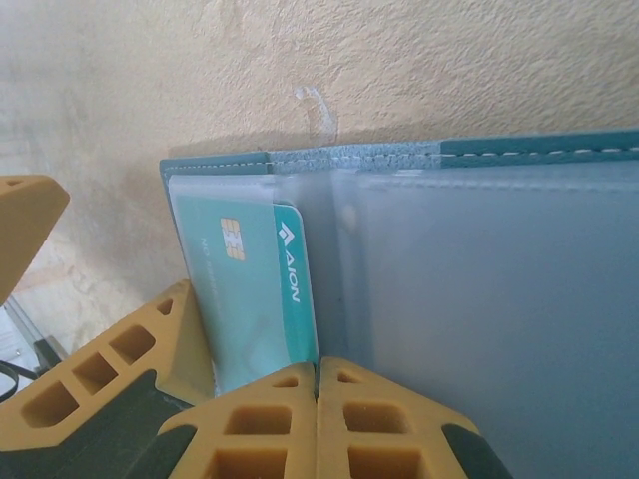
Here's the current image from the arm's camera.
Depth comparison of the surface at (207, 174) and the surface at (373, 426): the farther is the surface at (207, 174).
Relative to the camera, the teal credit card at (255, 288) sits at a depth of 10cm.
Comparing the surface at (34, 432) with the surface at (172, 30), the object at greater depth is the surface at (172, 30).
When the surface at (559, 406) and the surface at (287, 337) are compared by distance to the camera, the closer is the surface at (559, 406).
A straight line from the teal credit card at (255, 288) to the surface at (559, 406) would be 7cm long.
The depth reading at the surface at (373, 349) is 9cm.
